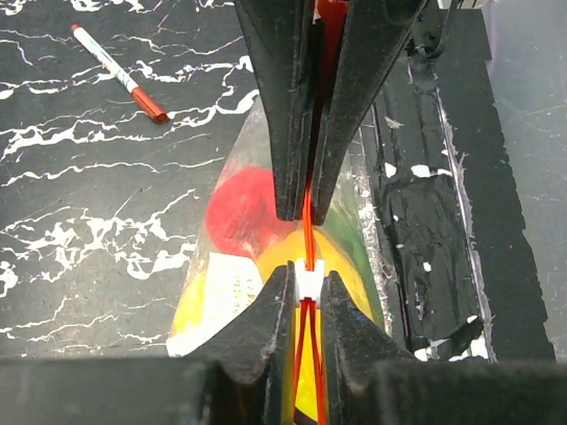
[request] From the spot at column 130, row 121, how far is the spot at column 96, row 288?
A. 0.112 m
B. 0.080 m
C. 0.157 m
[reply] C
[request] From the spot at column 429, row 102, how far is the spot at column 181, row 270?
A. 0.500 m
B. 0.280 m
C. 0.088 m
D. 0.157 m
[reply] B
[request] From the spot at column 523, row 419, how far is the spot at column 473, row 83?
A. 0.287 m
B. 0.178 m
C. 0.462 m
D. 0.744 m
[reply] C
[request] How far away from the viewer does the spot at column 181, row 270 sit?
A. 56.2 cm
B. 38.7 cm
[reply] B
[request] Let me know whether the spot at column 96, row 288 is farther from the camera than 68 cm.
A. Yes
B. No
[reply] B
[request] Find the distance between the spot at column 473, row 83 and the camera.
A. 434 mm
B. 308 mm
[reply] A
